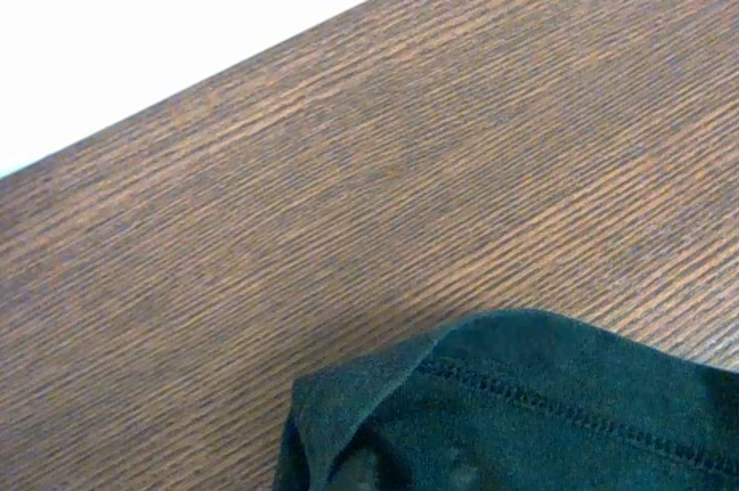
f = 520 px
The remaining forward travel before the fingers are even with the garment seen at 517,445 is 1.9 cm.
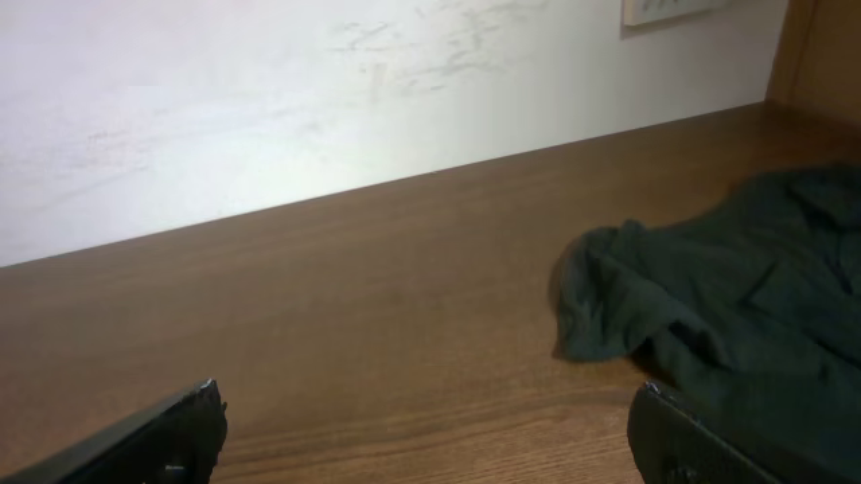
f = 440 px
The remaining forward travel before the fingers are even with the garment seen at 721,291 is 21.5 cm.
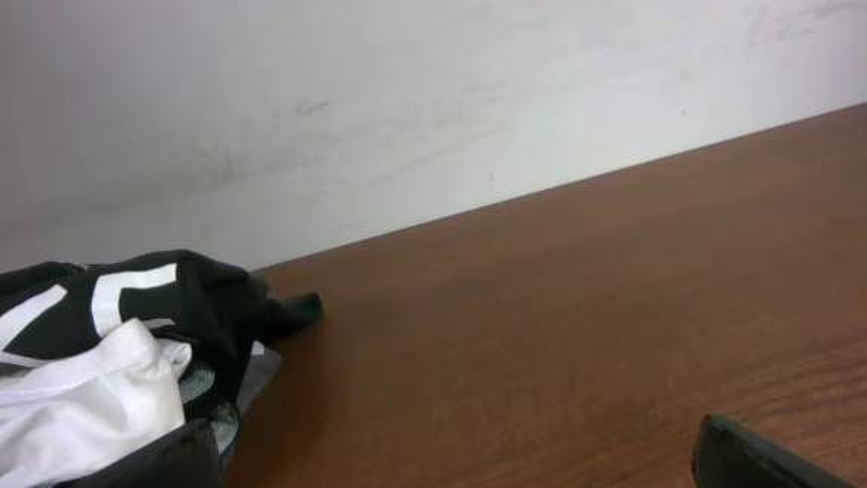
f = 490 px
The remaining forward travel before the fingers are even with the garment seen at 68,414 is 11.3 cm.
